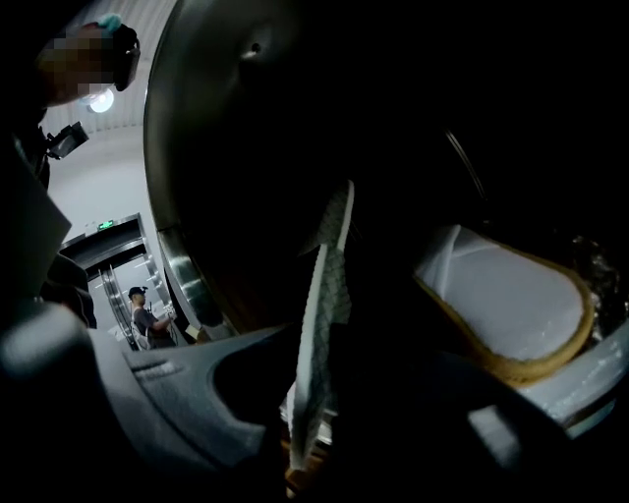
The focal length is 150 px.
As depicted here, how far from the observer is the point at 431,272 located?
0.135m

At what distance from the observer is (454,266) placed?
0.110 metres

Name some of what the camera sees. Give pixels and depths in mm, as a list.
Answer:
- slipper [320,324]: 87 mm

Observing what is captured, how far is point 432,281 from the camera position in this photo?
0.127 m

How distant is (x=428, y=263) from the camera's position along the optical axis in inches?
5.79
